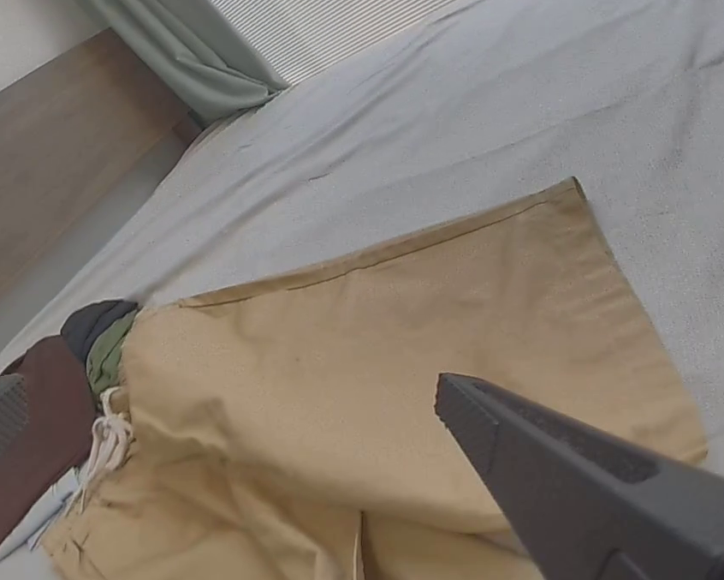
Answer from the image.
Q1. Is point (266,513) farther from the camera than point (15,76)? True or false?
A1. False

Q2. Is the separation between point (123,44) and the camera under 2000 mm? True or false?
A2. True

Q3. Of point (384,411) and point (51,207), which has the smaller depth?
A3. Point (384,411)

